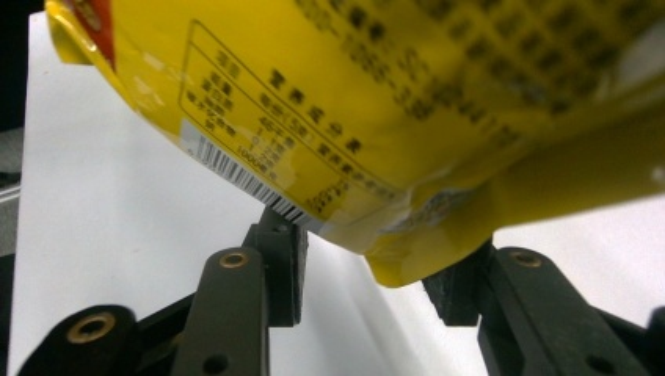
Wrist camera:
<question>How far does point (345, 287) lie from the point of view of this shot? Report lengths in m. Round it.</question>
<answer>0.13 metres.</answer>
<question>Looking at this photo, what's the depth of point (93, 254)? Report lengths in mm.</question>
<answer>150 millimetres.</answer>
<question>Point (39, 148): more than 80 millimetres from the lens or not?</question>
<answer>Yes.</answer>
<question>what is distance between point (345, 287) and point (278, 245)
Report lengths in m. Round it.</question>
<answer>0.07 metres.</answer>
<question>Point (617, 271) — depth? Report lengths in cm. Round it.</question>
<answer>13 centimetres.</answer>
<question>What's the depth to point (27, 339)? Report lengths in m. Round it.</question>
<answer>0.13 metres.</answer>
